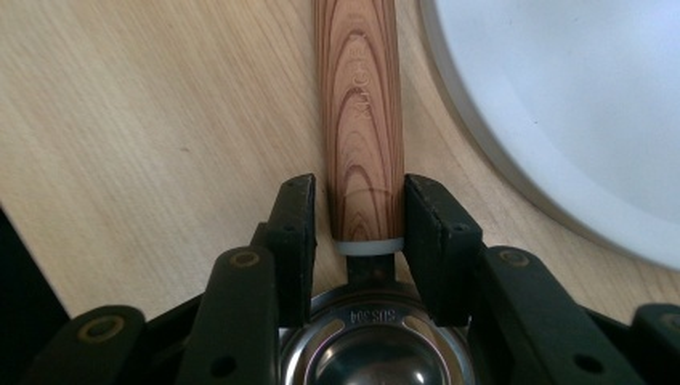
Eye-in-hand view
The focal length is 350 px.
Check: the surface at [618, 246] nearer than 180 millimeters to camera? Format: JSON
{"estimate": true}

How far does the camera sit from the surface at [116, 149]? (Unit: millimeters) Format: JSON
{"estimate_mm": 113}

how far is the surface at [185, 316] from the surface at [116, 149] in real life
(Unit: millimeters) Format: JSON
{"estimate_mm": 74}

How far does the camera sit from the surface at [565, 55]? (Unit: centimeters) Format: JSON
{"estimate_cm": 9.7}

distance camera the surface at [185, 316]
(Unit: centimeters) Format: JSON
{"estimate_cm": 6.6}

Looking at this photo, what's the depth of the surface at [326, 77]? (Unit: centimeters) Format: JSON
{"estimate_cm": 9.3}

